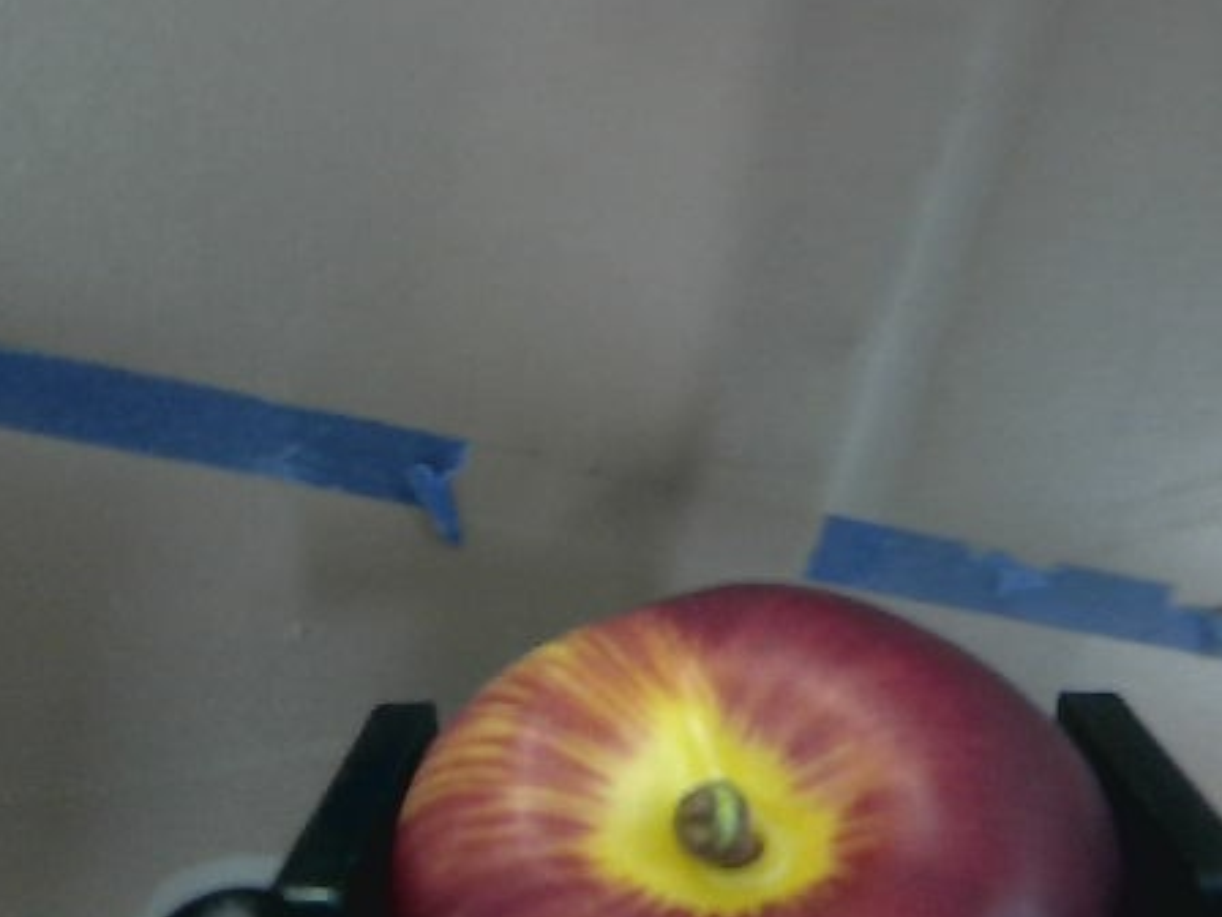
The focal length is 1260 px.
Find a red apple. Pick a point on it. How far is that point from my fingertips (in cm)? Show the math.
Where the fingertips would meet: pixel (738, 742), depth ≈ 16.0 cm
Red apple: pixel (746, 760), depth ≈ 12.4 cm
Forward = object depth - fingertip depth = 12.4 - 16.0 = -3.6 cm
Right of the fingertips ≈ -0.2 cm
Down from the fingertips ≈ -1.1 cm
Straight-line distance = sqrt(forward^2 + right^2 + down^2) = sqrt((-3.6)^2 + (-0.2)^2 + (-1.1)^2) = 3.8 cm
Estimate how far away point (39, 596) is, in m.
0.155
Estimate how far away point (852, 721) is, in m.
0.125
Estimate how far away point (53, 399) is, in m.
0.150
